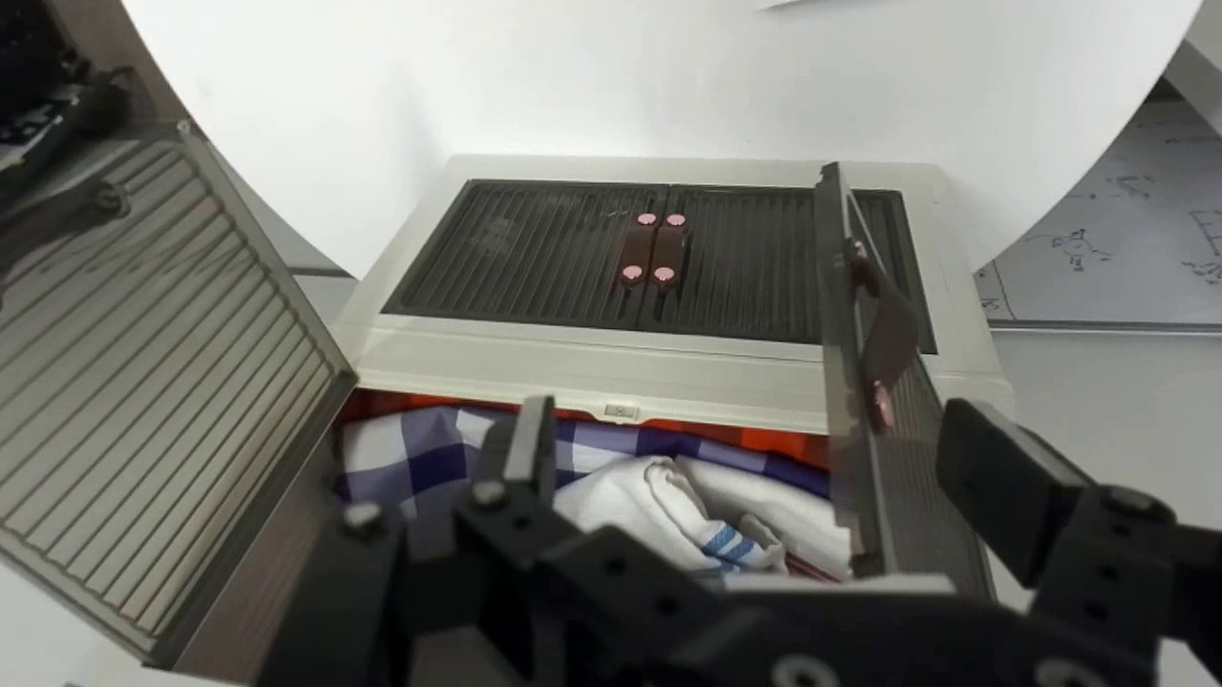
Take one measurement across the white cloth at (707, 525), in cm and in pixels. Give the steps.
Actual size ≈ 13.8 cm
Edge pixels: (584, 477), (783, 555)
Apparent size = √((783 - 584)² + (555 - 477)²) = 214 px
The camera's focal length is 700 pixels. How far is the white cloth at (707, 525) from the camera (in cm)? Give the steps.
Distance = focal length · actual size / apparent size = 700 · 13.8 / 214 = 45.1 cm
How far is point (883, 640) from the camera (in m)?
0.088
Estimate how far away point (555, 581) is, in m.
0.092
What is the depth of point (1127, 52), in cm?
52.4
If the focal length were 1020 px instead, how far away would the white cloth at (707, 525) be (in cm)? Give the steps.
Distance = focal length · actual size / apparent size = 1020 · 13.8 / 214 = 65.8 cm
